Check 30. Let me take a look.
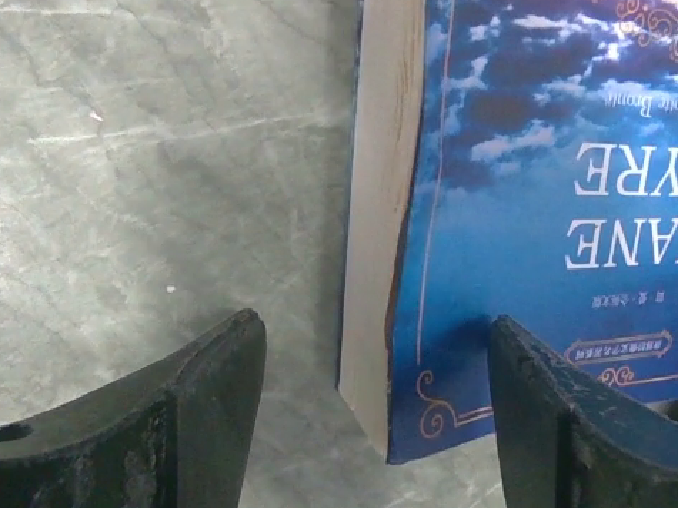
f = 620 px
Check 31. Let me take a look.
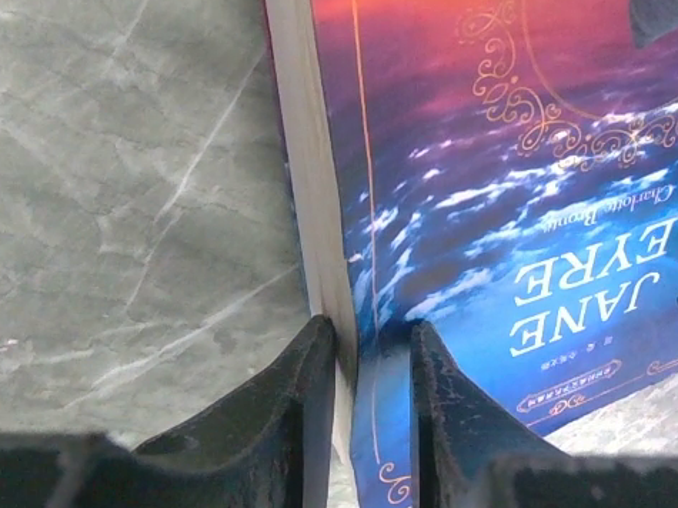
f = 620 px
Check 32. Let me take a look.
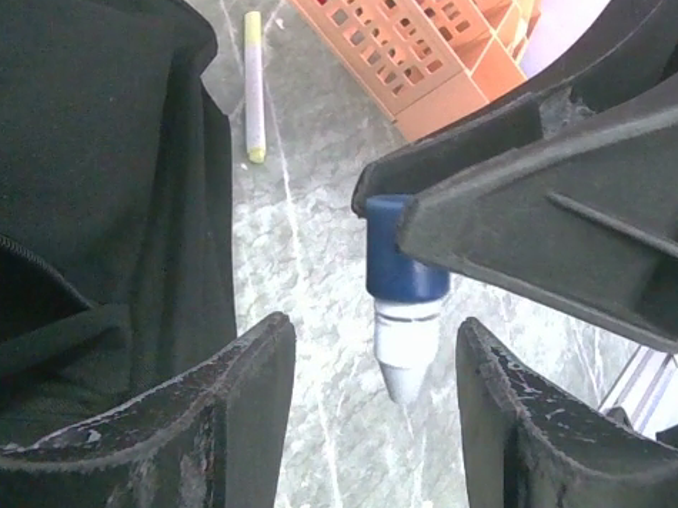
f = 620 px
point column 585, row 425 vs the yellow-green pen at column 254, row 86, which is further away The yellow-green pen at column 254, row 86.
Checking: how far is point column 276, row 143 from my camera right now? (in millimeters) 451 mm.
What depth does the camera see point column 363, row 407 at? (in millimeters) 426 mm.
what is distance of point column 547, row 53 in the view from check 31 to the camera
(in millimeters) 112 mm.
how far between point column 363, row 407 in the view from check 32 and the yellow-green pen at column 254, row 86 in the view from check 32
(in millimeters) 239 mm.
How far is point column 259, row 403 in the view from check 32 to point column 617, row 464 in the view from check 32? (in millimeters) 67 mm.
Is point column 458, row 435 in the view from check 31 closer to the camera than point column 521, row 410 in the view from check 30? Yes.
